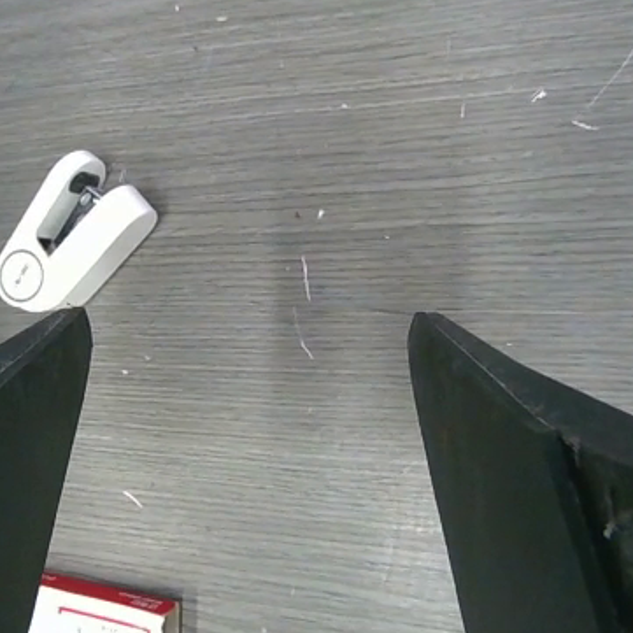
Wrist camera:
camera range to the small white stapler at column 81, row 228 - 10 in
